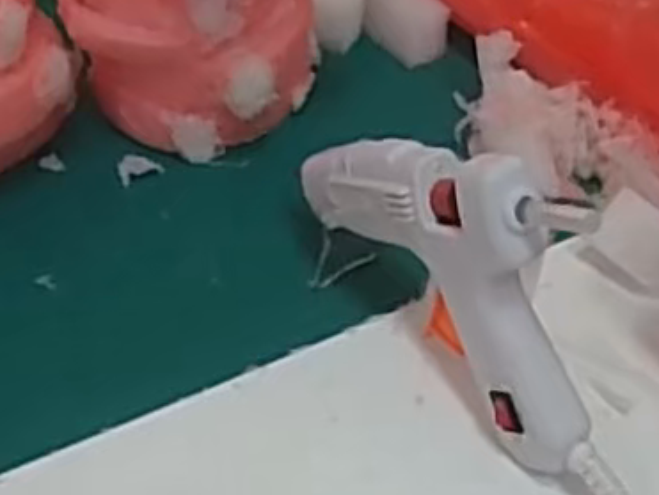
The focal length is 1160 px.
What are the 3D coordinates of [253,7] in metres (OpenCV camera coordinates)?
(-0.033, -0.103, 0.492)

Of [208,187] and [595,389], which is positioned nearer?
[595,389]

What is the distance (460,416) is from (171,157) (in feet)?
0.608

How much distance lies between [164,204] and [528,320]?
7.25 inches

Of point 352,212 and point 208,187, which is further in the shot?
point 208,187

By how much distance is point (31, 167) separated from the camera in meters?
0.523

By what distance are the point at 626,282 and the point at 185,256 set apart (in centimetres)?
17.9

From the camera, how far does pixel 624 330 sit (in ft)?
1.504

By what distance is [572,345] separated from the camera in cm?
45.2

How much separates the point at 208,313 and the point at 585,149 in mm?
183

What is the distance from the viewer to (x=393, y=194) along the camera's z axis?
40.1 centimetres

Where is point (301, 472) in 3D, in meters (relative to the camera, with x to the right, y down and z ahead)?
(-0.010, 0.078, 0.412)

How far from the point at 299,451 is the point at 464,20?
0.819 feet

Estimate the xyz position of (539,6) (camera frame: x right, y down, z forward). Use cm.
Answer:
(9.8, -11.3, 54.2)

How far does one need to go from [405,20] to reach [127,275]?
197 mm

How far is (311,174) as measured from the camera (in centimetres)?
44.8

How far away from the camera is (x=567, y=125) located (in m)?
0.515

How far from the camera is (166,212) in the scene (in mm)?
504

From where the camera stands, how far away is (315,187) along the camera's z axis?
1.468 ft

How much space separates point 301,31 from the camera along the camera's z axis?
535 millimetres

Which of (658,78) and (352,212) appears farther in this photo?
(658,78)
